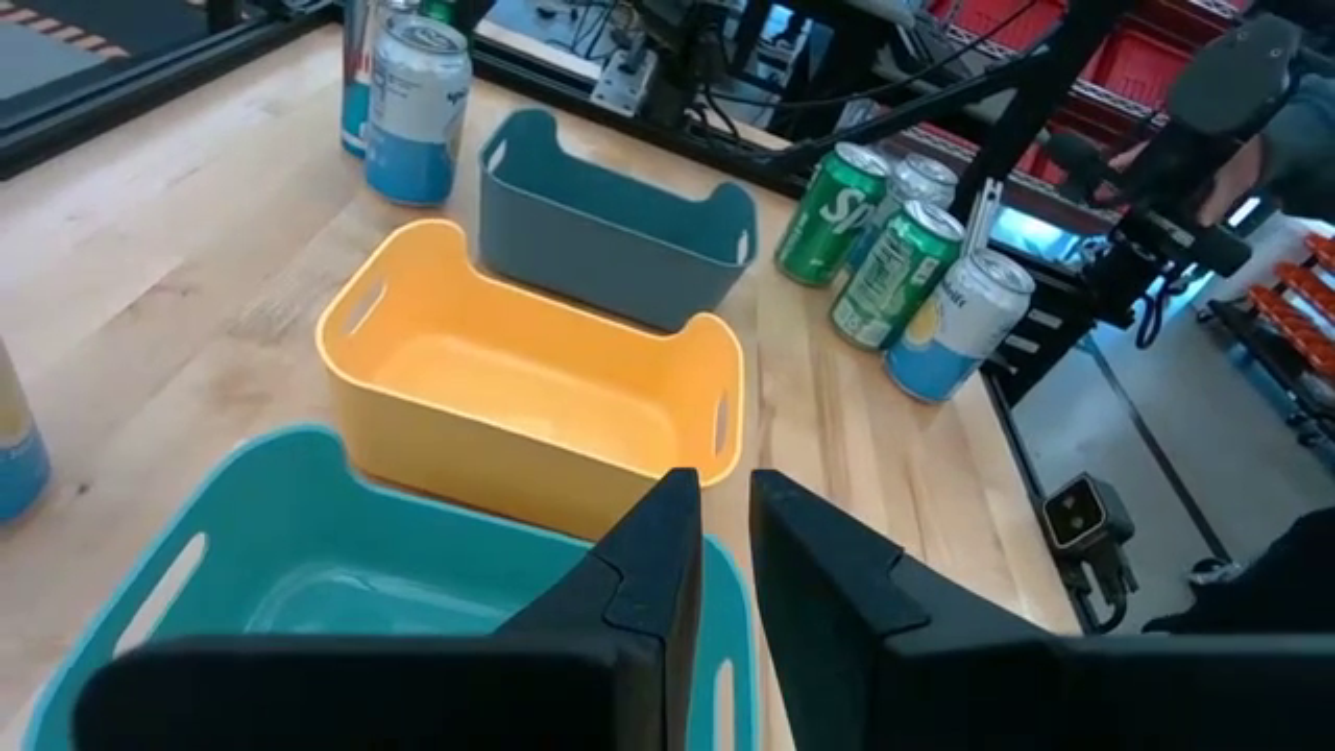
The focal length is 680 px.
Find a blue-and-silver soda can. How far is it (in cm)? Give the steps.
Location: (420, 69)
Edges: (372, 107), (464, 114)
Size in pixels = √((464 - 372)² + (114 - 107)²) = 92 px
Real size ≈ 6.2 cm
Depth = focal length · real size / size in pixels = 680 · 6.2 / 92 = 45.8 cm
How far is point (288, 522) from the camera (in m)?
0.272
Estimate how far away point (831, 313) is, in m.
0.616
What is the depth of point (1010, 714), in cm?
3.9
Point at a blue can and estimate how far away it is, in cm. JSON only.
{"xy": [30, 459], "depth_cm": 27.0}
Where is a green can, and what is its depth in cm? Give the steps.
Location: (845, 190)
Edges: (799, 282), (868, 149)
Size in pixels = √((868 - 799)² + (282 - 149)²) = 150 px
Real size ≈ 13.3 cm
Depth = focal length · real size / size in pixels = 680 · 13.3 / 150 = 60.3 cm
